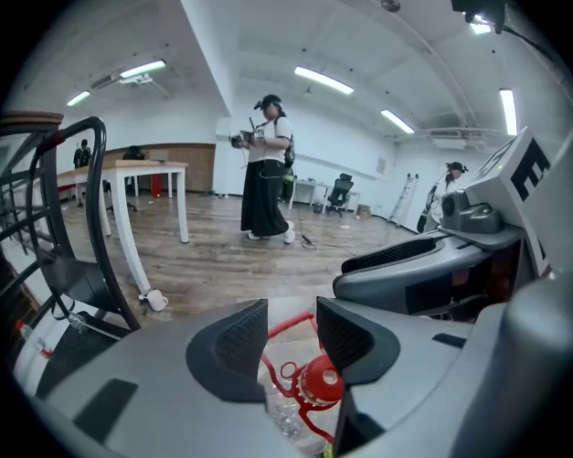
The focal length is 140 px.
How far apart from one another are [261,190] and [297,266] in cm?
76.7

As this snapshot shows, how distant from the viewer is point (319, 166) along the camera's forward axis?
3.982 m

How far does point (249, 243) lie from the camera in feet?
4.738

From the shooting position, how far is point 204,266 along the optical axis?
0.977 m

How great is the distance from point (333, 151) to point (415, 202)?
3.140 meters

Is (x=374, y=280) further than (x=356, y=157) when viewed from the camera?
No

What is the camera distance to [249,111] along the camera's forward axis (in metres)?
3.000

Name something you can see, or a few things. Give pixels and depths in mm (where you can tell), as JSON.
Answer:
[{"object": "person", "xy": [265, 169], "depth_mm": 1179}, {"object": "red cap", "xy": [322, 380]}]

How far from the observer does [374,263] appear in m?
0.123

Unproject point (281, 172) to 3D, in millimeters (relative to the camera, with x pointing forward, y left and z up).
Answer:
(1231, 52, 523)

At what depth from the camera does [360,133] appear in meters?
3.643

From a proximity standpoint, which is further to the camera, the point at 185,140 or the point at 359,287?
the point at 185,140

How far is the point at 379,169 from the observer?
425.9cm

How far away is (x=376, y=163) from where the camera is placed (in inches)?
163.01

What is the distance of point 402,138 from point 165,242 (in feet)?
21.505

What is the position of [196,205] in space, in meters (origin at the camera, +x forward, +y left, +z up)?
(2.534, 1.831, 0.483)

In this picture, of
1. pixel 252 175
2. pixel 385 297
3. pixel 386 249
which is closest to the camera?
pixel 385 297

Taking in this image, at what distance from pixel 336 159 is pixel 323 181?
82.1 centimetres
